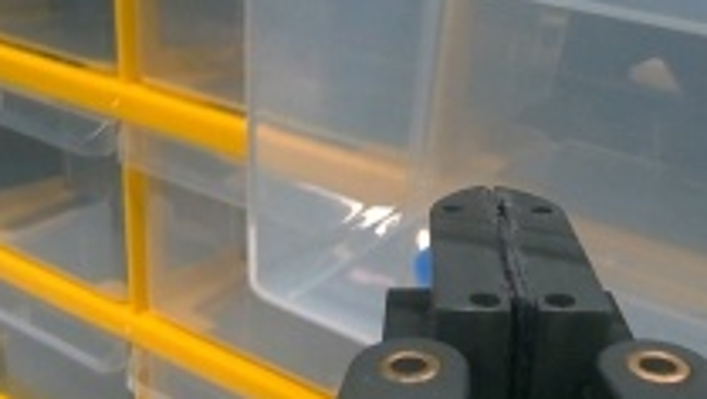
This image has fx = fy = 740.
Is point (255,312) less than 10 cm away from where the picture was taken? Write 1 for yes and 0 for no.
0

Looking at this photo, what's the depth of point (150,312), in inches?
12.0 in

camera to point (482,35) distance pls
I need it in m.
0.179 m

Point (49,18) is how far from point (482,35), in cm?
19.7 cm

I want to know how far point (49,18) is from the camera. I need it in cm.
30.3 cm

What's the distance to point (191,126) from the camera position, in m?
0.255 m

